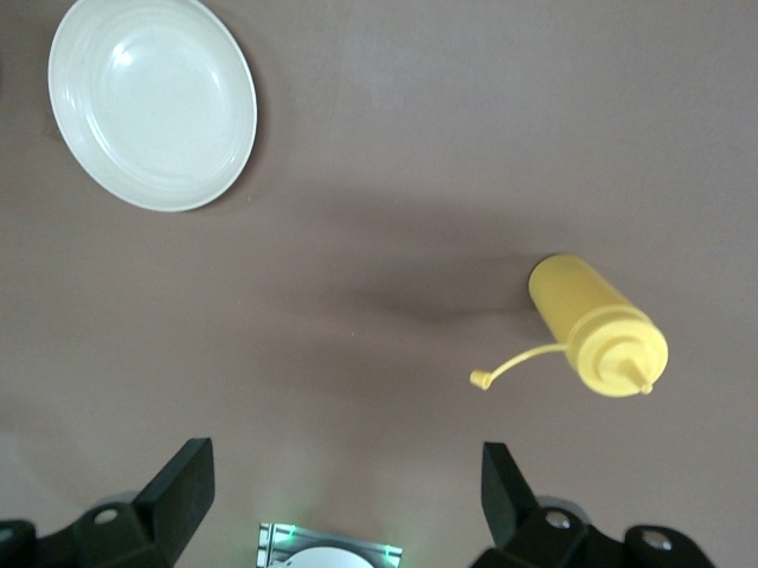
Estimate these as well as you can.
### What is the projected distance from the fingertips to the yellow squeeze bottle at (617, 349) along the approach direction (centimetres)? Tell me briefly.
14.7 cm from the fingertips.

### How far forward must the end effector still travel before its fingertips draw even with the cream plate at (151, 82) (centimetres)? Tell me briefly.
The cream plate at (151, 82): 30.2 cm.

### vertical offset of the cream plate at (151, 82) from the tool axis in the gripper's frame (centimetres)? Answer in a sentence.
It's 22.2 cm up.

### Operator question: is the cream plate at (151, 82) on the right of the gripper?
no

